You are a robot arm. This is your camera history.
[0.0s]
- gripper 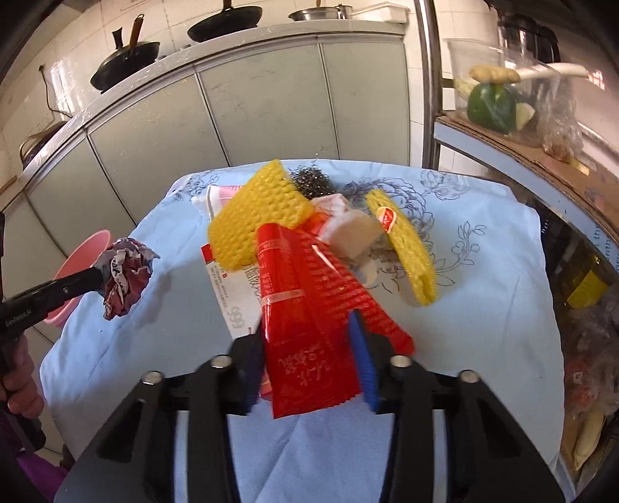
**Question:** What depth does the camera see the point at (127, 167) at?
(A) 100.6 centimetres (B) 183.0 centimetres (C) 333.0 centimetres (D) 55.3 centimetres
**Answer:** D

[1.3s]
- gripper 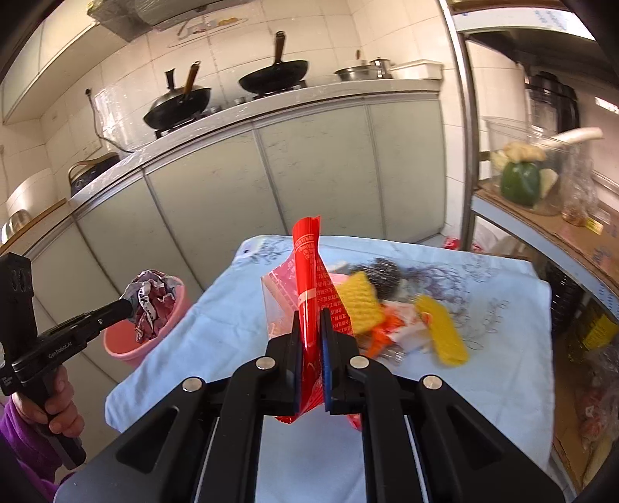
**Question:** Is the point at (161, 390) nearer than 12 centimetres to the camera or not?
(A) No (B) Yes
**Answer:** A

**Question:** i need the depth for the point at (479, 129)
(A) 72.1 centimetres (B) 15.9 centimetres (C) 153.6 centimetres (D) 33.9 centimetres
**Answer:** D

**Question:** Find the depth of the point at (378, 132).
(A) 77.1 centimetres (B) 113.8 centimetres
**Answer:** A

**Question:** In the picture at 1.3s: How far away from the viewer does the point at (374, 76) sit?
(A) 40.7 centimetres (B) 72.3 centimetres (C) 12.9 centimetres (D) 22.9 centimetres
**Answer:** B

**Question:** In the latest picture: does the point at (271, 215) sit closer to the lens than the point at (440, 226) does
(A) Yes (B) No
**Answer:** A

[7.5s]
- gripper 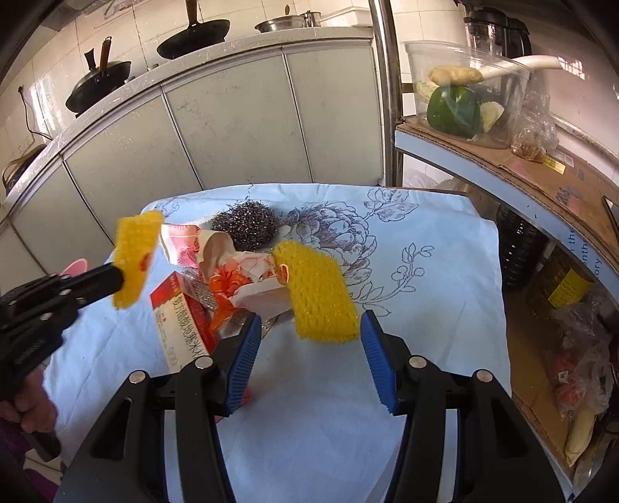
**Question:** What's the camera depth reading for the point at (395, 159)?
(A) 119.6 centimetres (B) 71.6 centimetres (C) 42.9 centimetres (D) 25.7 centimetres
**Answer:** C

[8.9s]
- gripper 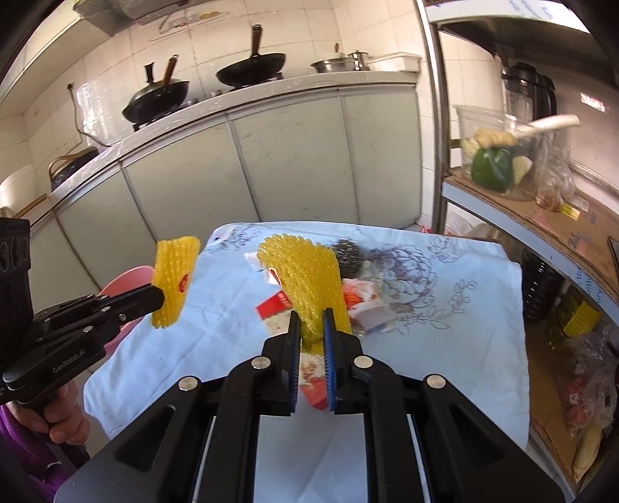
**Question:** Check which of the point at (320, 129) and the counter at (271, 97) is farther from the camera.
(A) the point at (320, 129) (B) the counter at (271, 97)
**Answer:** A

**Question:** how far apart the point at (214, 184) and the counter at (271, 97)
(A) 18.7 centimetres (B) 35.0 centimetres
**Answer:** B

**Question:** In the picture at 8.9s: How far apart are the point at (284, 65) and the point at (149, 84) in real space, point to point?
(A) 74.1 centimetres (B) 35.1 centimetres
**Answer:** A

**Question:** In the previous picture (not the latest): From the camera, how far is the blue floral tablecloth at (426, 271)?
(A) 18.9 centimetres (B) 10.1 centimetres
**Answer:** A

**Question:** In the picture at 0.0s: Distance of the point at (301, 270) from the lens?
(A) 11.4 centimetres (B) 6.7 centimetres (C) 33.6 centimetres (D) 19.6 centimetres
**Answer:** A

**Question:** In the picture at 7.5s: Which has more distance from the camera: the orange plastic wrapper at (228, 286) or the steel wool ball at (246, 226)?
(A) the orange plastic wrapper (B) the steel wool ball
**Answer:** B

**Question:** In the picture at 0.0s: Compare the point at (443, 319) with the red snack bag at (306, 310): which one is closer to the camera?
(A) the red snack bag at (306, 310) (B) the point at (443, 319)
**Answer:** A

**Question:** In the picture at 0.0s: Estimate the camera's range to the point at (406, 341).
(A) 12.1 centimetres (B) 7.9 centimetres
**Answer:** A

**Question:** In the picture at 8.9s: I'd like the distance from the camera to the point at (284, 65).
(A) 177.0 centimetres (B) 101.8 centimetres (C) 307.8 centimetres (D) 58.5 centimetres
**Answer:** B

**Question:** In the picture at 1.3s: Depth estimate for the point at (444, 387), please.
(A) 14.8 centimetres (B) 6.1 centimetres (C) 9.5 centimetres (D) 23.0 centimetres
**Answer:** B

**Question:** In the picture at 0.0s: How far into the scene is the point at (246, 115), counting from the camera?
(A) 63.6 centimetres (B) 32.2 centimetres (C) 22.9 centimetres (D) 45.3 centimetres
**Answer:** A

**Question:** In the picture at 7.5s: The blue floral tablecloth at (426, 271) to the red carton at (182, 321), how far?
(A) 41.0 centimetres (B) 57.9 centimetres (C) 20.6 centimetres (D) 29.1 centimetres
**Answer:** C

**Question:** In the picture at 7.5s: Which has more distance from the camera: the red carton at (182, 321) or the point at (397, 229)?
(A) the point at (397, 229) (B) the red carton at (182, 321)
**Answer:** A

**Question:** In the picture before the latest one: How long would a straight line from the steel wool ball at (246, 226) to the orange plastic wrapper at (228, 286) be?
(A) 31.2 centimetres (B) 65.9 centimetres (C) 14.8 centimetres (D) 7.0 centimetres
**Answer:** D

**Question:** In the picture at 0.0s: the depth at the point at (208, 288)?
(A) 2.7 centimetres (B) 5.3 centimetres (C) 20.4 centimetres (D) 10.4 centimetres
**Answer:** C

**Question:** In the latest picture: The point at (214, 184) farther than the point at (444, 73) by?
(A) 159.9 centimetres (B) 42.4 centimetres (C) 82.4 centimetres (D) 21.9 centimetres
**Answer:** B

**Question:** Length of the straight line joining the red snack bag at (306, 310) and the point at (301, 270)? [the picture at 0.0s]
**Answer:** 2.0 centimetres

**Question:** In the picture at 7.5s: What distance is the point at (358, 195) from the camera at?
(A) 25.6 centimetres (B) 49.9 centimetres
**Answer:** A

